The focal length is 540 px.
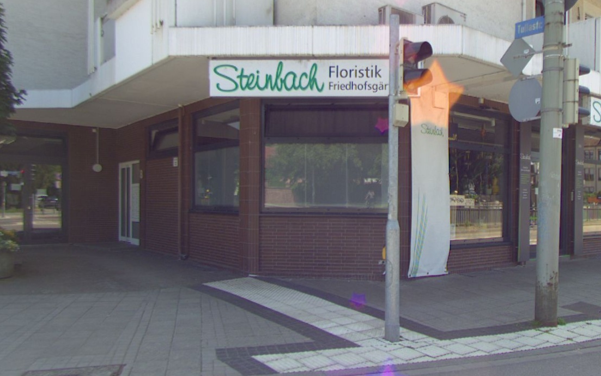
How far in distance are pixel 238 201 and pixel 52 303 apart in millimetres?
3472

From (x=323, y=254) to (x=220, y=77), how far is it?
3.39 meters

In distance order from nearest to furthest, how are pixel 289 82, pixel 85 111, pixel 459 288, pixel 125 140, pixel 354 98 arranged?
pixel 289 82 → pixel 459 288 → pixel 354 98 → pixel 85 111 → pixel 125 140

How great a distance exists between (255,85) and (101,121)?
879cm

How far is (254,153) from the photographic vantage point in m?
9.73

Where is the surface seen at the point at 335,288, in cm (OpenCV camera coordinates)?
(56, 151, 843)

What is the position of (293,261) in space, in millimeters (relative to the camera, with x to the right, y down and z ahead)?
(-103, 1244, 9564)

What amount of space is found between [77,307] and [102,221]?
30.2ft

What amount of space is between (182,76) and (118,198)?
7849mm

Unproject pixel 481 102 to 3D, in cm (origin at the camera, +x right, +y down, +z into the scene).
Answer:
(353, -160, 1024)

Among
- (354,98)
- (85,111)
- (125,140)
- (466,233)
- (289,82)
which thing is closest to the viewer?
(289,82)

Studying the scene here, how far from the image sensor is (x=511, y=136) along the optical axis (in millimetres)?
10887

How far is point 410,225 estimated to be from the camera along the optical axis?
9092 mm

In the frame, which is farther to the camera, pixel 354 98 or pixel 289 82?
pixel 354 98

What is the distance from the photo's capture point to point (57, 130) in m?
15.7

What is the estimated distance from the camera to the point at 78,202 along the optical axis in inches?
623

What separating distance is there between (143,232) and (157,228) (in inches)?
32.2

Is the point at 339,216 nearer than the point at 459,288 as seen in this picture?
No

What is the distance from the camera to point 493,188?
11094 mm

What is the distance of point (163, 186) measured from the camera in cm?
1330

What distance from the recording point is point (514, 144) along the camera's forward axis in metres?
10.9

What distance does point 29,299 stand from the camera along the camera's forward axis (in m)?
7.81

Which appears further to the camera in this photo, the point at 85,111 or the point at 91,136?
the point at 91,136
